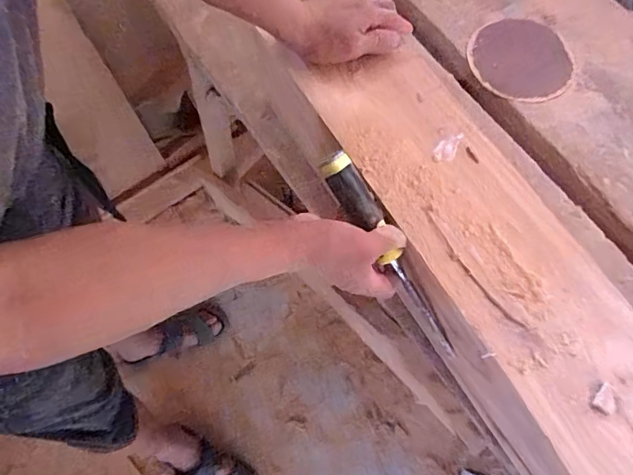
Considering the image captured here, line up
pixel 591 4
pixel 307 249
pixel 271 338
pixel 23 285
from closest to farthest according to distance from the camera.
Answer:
pixel 23 285, pixel 307 249, pixel 591 4, pixel 271 338

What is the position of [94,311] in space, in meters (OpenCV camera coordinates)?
(-0.158, 0.053, 0.346)

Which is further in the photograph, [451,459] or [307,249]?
[451,459]

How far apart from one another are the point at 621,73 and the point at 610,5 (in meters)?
0.15

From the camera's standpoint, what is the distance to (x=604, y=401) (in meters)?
0.42

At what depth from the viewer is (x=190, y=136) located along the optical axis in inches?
54.95

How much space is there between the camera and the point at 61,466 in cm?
112.5

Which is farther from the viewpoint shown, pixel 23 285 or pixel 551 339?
pixel 551 339

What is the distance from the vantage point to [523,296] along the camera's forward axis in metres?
0.45

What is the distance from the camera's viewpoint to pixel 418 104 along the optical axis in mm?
546

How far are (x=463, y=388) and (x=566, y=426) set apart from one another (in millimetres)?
146

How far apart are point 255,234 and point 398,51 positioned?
1.015 feet

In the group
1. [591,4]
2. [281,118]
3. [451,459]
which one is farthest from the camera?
[451,459]

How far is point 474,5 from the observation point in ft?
2.70

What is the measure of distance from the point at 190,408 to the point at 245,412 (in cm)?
13.2

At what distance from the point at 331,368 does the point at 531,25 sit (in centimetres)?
88.4

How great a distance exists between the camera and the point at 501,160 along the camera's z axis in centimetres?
51.6

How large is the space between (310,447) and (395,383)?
259 millimetres

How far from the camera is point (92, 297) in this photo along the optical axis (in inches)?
13.66

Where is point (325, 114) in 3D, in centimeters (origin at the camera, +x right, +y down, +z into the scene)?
(1.0, -13.8, 53.4)

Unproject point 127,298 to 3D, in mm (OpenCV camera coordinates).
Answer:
(-141, 46, 362)

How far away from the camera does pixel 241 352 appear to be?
1235 mm
